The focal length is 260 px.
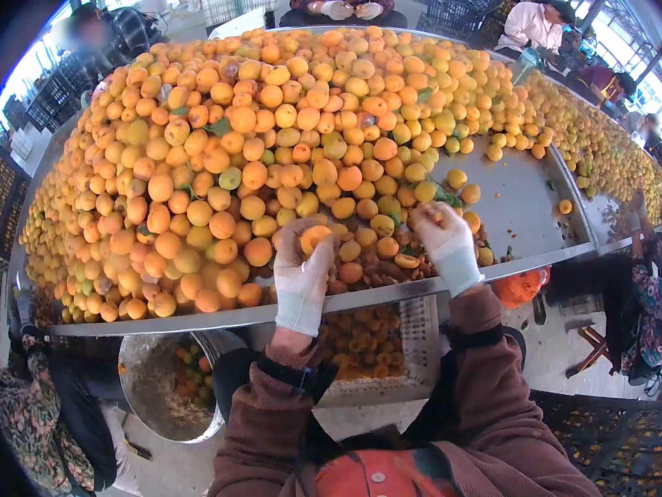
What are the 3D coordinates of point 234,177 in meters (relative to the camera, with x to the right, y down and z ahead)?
(-0.157, -0.115, 0.381)

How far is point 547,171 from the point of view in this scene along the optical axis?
565 mm

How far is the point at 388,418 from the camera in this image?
693 mm

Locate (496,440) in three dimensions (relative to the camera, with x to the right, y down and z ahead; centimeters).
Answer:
(20.3, 24.1, 19.9)

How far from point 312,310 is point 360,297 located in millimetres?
152

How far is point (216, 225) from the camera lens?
1.268ft

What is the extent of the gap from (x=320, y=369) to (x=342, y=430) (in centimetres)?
55.2

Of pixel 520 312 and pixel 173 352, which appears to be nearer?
pixel 173 352

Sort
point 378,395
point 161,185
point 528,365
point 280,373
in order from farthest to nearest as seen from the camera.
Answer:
point 528,365 → point 378,395 → point 161,185 → point 280,373

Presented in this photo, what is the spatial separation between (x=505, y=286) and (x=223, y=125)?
0.952 meters

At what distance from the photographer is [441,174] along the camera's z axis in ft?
1.925

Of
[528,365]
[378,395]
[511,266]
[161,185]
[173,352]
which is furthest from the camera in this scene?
[528,365]

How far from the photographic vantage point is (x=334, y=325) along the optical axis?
2.570 feet

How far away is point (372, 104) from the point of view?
1.428 feet

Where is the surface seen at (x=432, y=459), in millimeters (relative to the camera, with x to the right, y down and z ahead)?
(112, 245, 204)

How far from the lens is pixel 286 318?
284mm

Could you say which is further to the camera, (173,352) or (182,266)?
(173,352)

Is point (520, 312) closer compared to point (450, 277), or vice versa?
point (450, 277)

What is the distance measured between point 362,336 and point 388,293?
402mm

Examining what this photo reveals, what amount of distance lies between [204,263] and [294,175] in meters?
0.219

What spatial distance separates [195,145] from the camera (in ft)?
1.172

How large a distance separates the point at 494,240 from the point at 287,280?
0.469 meters

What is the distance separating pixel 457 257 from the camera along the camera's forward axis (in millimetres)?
286
